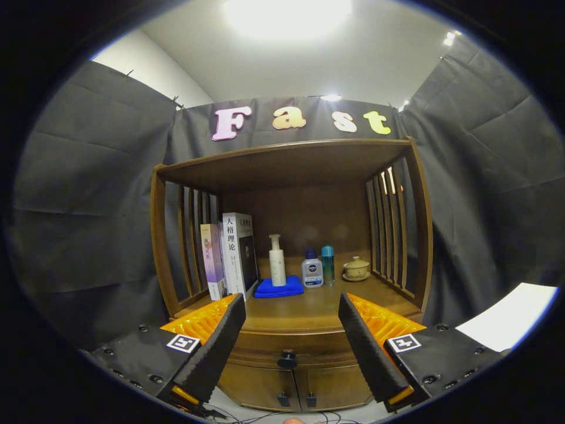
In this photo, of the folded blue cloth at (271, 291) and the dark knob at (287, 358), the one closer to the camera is the dark knob.
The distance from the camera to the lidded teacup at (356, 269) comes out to 511 mm.
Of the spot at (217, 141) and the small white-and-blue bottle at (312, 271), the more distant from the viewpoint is the spot at (217, 141).
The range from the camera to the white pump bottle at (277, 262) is 544 mm.
